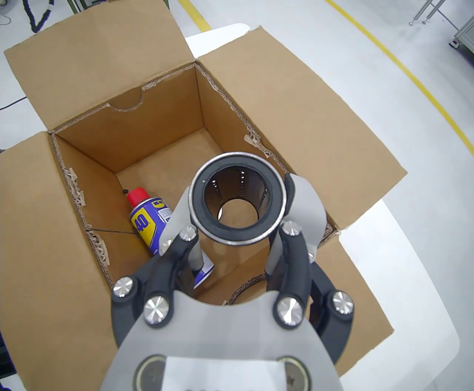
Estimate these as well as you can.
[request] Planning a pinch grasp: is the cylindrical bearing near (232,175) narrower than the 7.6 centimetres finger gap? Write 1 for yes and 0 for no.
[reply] 1
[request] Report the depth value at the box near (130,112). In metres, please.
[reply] 0.267 metres
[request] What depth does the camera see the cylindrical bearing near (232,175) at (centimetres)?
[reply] 11.1 centimetres
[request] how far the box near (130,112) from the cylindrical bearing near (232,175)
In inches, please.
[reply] 9.8 inches
